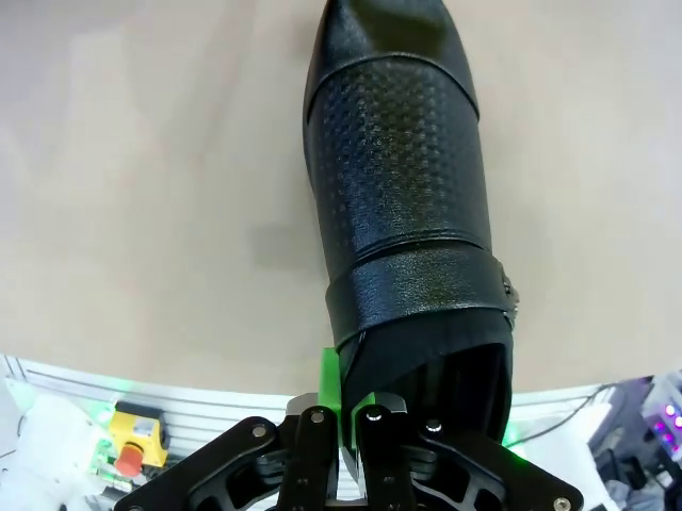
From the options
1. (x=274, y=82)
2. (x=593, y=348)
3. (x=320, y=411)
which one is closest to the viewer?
(x=320, y=411)

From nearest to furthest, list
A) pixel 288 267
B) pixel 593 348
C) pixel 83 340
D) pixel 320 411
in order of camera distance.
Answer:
pixel 320 411 < pixel 288 267 < pixel 83 340 < pixel 593 348

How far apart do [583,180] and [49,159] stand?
1.201ft

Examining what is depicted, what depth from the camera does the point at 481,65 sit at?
0.194 metres

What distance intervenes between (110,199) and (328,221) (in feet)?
0.552

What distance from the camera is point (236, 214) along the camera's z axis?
229 mm

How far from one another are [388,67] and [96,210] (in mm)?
206

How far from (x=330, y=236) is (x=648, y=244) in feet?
0.951

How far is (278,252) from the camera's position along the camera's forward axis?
0.242 metres

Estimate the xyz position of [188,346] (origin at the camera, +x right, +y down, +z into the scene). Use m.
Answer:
(-0.115, 0.063, 0.273)

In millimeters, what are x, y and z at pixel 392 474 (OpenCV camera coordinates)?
(13, 51, 84)

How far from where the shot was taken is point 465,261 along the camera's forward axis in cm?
11.5

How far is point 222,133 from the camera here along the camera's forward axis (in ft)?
0.676

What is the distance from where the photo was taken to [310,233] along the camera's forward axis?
0.237 meters

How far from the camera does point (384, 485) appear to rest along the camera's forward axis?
0.080 m

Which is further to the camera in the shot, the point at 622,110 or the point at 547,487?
the point at 622,110

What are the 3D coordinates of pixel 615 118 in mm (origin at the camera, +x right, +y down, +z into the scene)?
(192, -101, 207)

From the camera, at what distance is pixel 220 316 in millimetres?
262

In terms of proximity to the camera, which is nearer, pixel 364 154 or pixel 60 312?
pixel 364 154

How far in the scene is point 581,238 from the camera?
248mm

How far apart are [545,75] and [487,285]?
16.9cm

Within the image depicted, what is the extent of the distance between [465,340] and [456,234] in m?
0.034

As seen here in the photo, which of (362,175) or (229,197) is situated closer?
(362,175)
